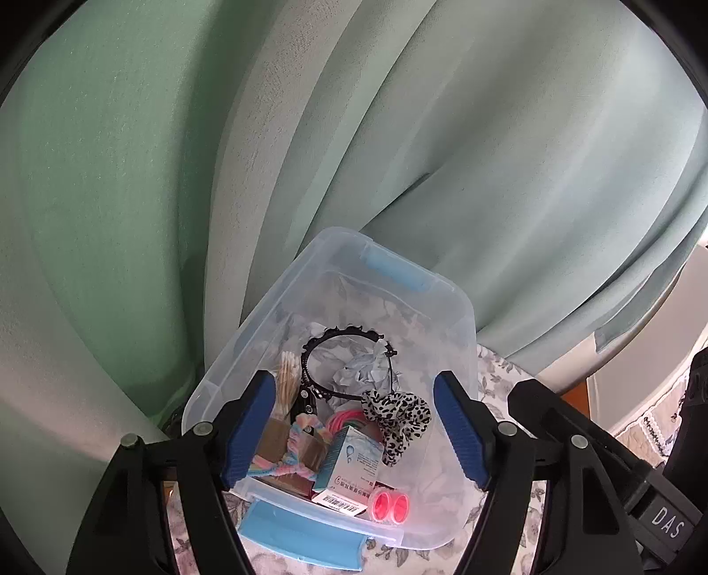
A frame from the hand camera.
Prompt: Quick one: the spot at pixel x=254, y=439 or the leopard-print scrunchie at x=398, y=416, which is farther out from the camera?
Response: leopard-print scrunchie at x=398, y=416

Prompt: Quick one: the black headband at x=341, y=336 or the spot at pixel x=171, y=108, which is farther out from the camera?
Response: black headband at x=341, y=336

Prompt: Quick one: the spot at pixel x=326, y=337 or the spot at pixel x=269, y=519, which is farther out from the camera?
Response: spot at pixel x=326, y=337

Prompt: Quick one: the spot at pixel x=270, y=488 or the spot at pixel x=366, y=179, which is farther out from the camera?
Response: spot at pixel x=366, y=179

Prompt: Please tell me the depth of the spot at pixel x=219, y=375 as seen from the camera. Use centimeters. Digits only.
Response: 15.9

